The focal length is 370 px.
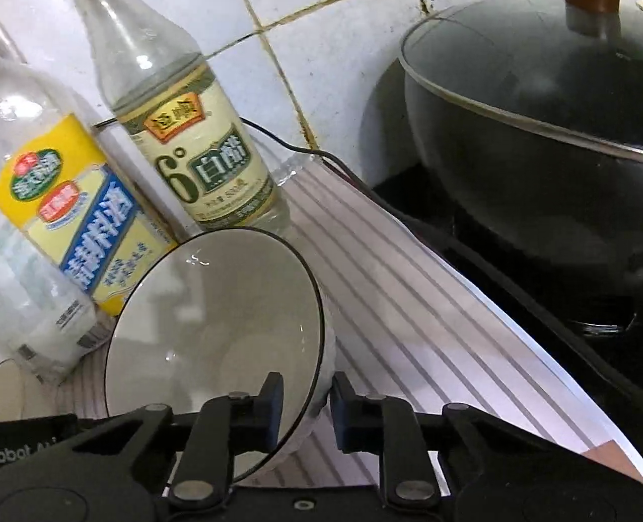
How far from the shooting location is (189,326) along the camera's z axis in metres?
0.175

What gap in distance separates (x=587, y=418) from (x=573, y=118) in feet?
0.419

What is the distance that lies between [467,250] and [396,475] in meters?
0.186

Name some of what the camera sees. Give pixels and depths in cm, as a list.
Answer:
- white bowl [219, 331]: 17.7 cm
- vinegar bottle [189, 140]: 19.7 cm

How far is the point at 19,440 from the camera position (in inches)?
2.57

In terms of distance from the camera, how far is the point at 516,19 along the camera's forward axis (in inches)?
6.69

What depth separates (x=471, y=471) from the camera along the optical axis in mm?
61

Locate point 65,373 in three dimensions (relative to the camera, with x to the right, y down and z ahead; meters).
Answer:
(-0.213, 0.089, 0.250)

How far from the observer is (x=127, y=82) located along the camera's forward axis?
0.573 feet

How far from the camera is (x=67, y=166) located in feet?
0.555

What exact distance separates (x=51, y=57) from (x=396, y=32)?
27.1 cm

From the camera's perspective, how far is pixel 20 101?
147 mm

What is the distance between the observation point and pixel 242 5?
220 millimetres

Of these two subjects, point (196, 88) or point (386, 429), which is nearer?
point (386, 429)

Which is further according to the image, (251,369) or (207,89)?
(207,89)

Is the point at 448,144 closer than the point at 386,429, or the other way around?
the point at 386,429

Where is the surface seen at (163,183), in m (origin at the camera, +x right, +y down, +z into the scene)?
(-0.109, -0.056, 0.243)

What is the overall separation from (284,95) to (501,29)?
6.72 inches
